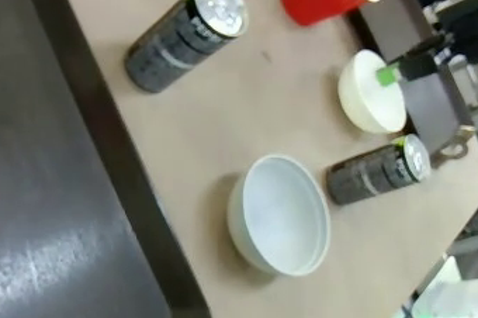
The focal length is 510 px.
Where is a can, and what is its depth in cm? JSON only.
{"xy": [210, 17], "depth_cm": 36.0}
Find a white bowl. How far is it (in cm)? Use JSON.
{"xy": [277, 214], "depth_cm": 50.4}
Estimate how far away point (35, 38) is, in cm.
39.0
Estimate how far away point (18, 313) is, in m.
0.329
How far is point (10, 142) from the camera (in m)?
0.355
